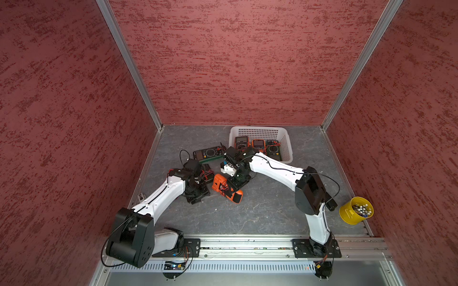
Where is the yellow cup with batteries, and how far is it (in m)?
(355, 211), 0.749 m
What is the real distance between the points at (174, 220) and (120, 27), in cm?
93.2
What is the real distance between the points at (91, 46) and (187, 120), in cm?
64.7
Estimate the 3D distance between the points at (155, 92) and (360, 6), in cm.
110.4
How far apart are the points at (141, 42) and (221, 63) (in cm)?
40.2
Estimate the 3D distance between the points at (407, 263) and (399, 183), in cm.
30.7
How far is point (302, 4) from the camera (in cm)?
71.7
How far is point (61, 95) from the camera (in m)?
0.560
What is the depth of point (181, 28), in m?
0.790
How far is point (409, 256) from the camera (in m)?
0.663
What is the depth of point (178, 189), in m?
0.574
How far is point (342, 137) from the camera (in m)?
1.075
